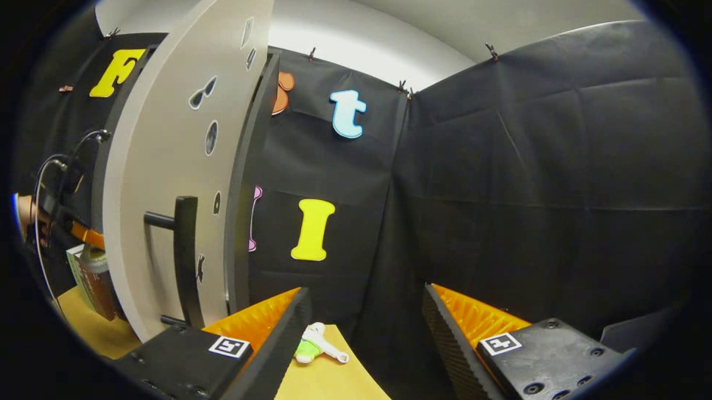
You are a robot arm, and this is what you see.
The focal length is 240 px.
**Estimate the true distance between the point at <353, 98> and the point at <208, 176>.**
I get 102.6 cm.

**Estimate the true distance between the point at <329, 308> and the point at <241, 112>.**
I get 113.0 cm.

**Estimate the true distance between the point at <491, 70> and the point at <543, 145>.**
I get 46.1 cm.

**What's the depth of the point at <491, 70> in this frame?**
Maybe 73.6 cm.

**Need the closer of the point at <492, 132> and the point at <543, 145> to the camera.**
The closer one is the point at <543, 145>.

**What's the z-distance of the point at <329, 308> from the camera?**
I'd say 113.1 cm.

